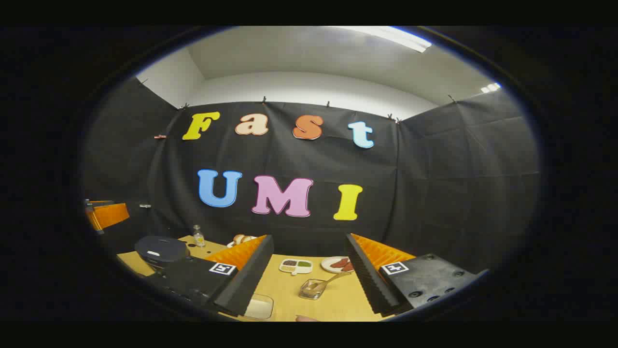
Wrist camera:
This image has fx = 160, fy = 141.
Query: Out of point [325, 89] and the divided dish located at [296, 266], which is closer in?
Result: The divided dish located at [296, 266]
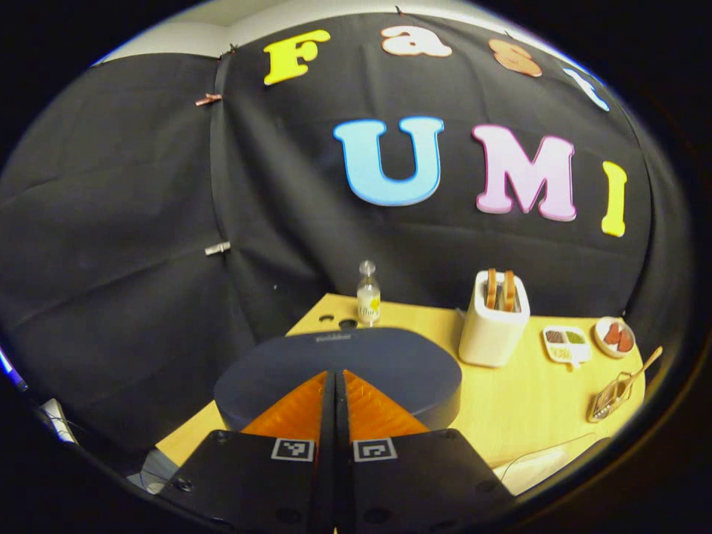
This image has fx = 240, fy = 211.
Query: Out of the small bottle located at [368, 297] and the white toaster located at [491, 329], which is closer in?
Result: The white toaster
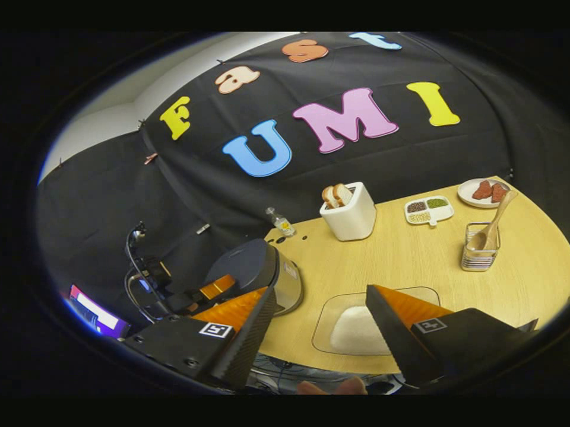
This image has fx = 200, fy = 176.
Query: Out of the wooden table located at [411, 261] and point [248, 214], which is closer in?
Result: The wooden table located at [411, 261]
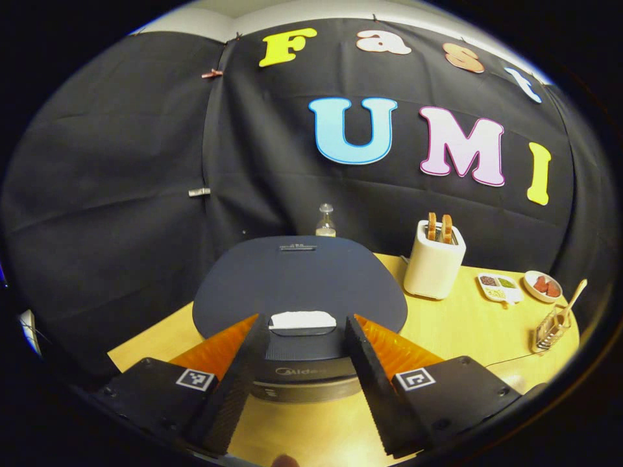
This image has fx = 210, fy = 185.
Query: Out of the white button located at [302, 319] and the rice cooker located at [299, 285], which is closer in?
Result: The white button
